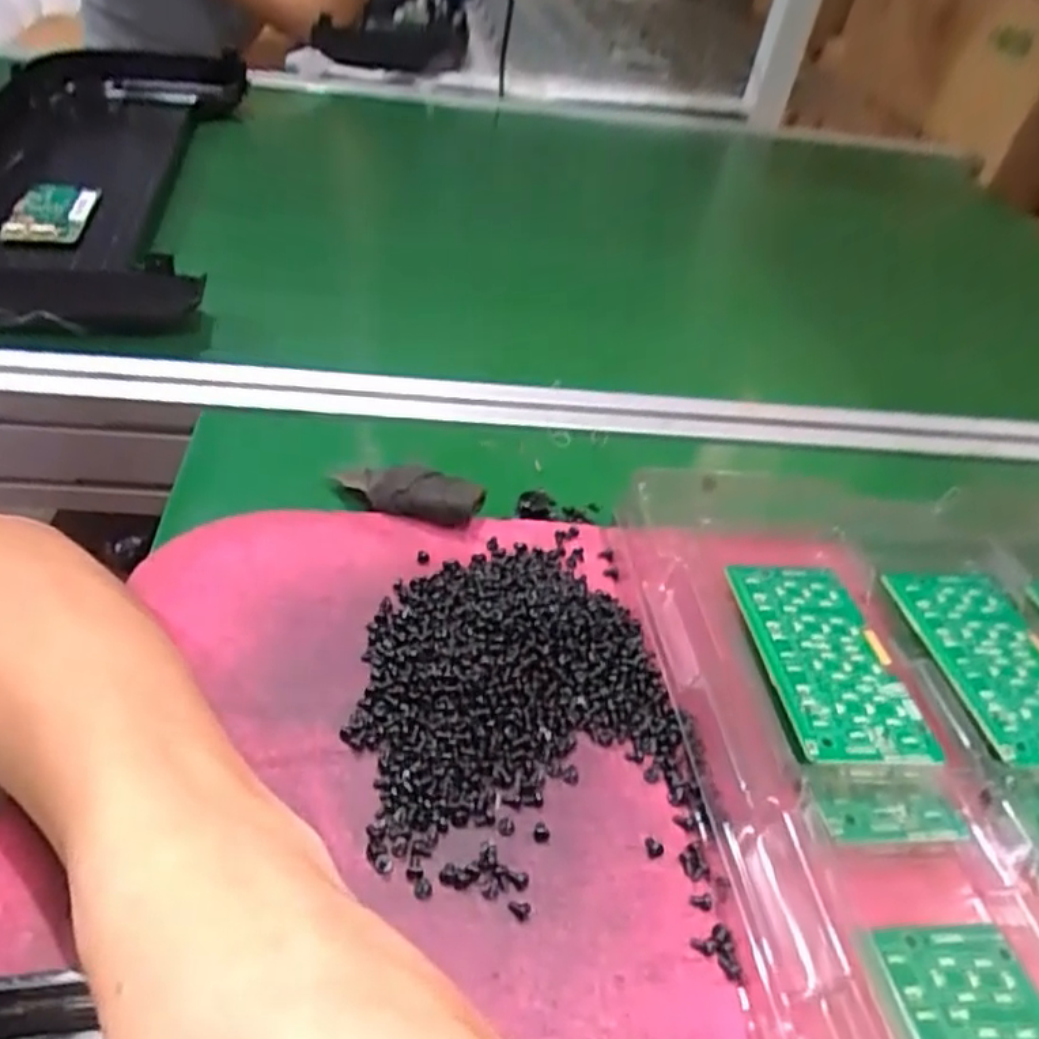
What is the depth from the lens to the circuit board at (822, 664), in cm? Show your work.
Edge pixels: (726, 569), (944, 761)
Actual size parallel to the image plane ≈ 10.7 cm
Apparent size = sqrt((944 - 726)^2 + (761 - 569)^2) = 290 px
Focal length ≈ 840 px
Depth = focal length * actual size / apparent size = 840 * 10.7 / 290 = 31.0 cm
